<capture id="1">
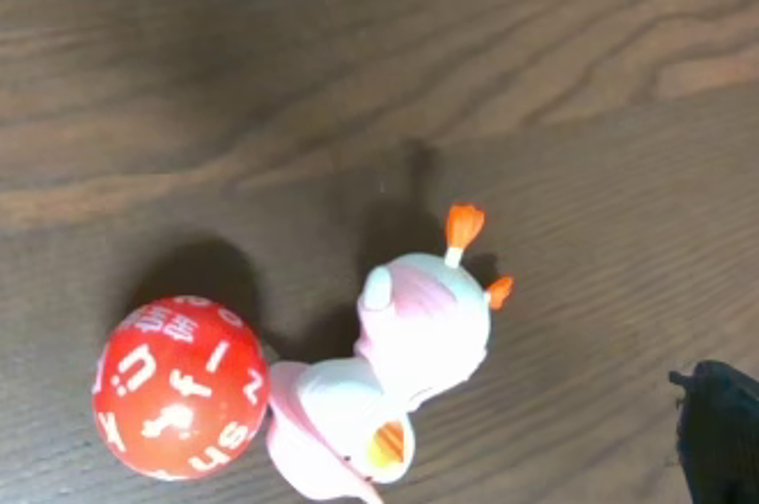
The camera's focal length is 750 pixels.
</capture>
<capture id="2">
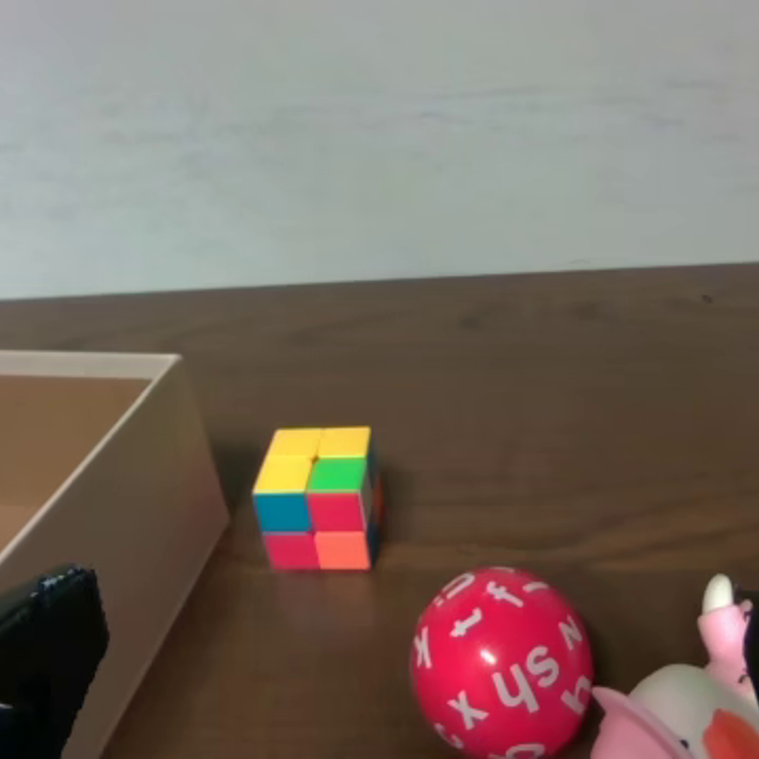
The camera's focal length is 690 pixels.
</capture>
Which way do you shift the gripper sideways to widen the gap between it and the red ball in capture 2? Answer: left
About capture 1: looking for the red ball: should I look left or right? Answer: left
